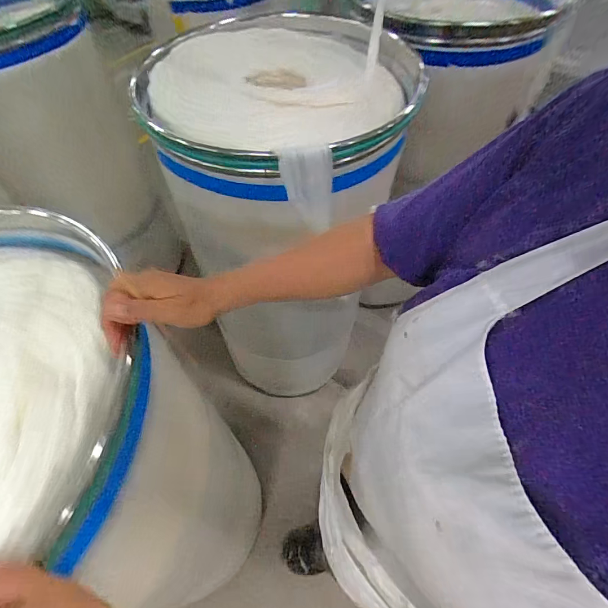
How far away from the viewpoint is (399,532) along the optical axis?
28.4cm

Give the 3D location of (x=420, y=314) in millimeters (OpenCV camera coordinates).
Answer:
(94, 8, 299)

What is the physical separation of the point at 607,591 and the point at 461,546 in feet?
0.243

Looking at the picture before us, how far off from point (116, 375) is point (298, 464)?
969mm

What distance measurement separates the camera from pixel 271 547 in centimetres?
108.1

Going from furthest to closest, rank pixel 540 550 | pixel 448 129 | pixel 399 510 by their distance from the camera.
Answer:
pixel 448 129 > pixel 399 510 > pixel 540 550

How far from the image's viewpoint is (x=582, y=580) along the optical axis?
17.4 cm

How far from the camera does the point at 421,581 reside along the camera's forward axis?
0.862 ft

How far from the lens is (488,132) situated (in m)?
1.032

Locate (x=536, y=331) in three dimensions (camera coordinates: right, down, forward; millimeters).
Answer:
(135, 16, 220)

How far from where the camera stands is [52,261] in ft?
1.476

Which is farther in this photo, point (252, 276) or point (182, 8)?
point (182, 8)

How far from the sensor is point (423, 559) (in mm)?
258

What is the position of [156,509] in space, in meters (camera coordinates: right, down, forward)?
(-0.429, 0.591, 0.990)

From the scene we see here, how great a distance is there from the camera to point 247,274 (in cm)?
37.8

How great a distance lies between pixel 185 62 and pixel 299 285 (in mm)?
593

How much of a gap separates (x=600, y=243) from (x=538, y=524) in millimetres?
150

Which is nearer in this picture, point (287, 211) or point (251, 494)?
point (287, 211)

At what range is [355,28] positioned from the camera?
2.630ft

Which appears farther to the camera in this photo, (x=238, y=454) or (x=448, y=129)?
(x=238, y=454)

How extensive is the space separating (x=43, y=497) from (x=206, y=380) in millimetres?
1032

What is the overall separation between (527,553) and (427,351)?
12.9 cm

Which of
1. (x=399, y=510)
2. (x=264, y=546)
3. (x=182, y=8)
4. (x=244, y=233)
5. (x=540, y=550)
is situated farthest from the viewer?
(x=182, y=8)
